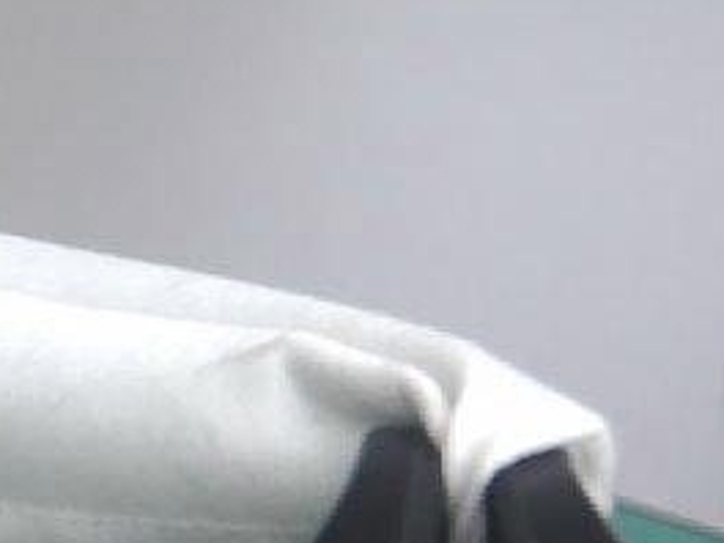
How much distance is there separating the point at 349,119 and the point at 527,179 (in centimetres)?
16.9

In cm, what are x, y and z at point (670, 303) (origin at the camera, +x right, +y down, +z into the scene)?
(27.1, 2.8, 118.3)

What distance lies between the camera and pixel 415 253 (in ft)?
3.729

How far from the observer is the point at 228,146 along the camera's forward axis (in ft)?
3.771

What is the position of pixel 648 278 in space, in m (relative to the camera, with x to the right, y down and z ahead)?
(0.253, 0.006, 1.186)

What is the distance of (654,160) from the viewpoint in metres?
1.254

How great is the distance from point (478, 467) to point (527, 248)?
1066 mm

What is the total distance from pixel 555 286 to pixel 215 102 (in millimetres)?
334

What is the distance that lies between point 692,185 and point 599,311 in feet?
0.583

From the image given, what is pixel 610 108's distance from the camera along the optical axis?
4.199 ft

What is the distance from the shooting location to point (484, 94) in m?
1.253

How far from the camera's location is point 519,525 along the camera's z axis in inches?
3.93

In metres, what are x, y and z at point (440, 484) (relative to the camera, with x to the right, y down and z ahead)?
(0.006, 0.017, 0.110)

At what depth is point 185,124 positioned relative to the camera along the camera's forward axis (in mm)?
1152

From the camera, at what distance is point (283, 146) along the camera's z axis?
1164 mm

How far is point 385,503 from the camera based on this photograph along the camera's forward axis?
0.337ft
